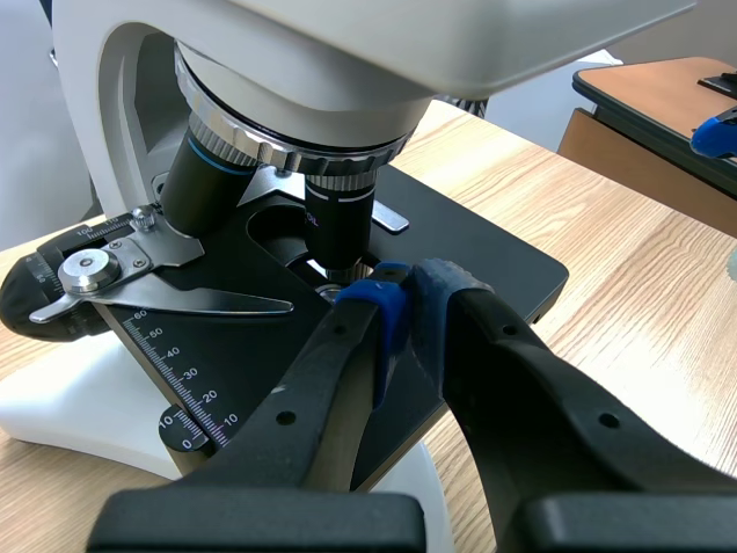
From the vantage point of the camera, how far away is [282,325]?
14.6cm

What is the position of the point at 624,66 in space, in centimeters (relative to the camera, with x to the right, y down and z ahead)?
(53.7, -44.2, 95.2)

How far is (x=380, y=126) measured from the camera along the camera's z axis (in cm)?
11.0

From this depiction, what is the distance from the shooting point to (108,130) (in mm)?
177

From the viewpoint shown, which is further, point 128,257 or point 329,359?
point 128,257

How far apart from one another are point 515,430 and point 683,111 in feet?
3.10

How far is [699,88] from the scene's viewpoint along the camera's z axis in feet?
2.94

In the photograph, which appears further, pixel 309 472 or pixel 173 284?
pixel 173 284

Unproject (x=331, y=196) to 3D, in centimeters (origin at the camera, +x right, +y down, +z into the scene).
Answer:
(-1.1, -2.3, 13.5)

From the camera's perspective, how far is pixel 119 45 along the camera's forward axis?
0.14 m

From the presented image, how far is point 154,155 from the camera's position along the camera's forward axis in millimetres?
195

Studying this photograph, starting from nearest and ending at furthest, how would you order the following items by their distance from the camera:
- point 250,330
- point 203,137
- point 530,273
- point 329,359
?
1. point 329,359
2. point 203,137
3. point 250,330
4. point 530,273

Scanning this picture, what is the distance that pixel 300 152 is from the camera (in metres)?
0.11

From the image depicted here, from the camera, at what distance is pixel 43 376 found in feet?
0.90

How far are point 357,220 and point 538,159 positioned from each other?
21.90 inches

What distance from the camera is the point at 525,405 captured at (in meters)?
0.08

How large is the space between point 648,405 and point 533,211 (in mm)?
256

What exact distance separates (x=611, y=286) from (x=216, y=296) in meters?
0.42

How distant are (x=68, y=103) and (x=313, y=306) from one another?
0.13 meters

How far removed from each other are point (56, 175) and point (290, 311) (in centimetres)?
141.0

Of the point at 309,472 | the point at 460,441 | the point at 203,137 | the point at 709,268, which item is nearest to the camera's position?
the point at 309,472

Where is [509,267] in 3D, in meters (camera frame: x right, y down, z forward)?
(0.054, -0.004, 0.175)

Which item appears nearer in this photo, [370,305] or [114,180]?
[370,305]
